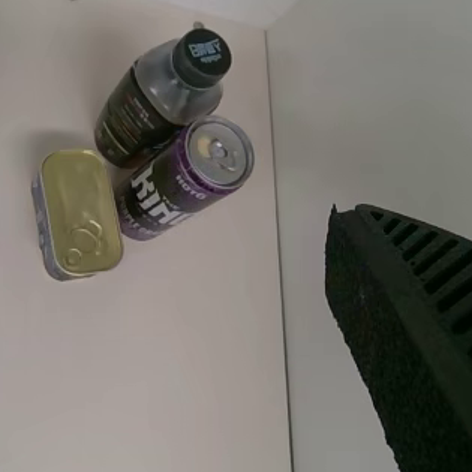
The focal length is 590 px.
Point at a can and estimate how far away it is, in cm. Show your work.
Position in the image: (209, 161)
Edge pixels: (160, 152), (203, 209)
Apparent size = sqrt((203 - 160)^2 + (209 - 152)^2) = 71 px
Actual size: about 5.1 cm
Depth = focal length * actual size / apparent size = 590 * 5.1 / 71 = 42.4 cm
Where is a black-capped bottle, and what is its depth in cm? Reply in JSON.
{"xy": [170, 89], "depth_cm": 42.8}
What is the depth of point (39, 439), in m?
0.441
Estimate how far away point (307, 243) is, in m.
0.551
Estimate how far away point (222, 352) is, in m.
0.528
